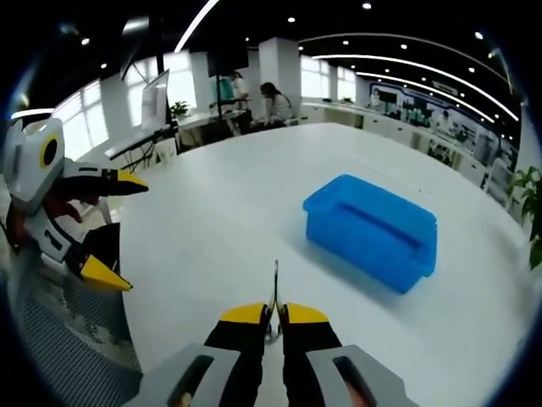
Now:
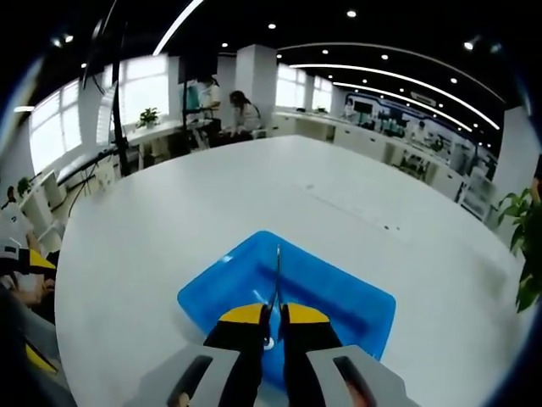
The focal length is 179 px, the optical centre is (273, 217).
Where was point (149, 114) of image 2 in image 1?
[179, 107]
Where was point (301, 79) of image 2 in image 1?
[324, 70]
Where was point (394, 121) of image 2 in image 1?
[419, 111]
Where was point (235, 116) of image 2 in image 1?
[267, 107]
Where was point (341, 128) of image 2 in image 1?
[369, 117]
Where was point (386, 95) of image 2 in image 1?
[409, 84]
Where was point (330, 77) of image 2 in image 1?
[353, 67]
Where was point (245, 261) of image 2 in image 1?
[334, 194]
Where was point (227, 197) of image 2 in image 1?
[295, 163]
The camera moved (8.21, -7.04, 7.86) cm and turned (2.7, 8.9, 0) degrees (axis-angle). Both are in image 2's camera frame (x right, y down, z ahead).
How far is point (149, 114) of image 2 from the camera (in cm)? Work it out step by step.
Same point in image 1: (179, 107)
Lens distortion: too large to triangulate
Depth ≈ 193.7 cm
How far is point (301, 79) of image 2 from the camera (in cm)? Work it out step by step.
Same point in image 1: (324, 70)
Lens distortion: too large to triangulate
Depth ≈ 452.7 cm
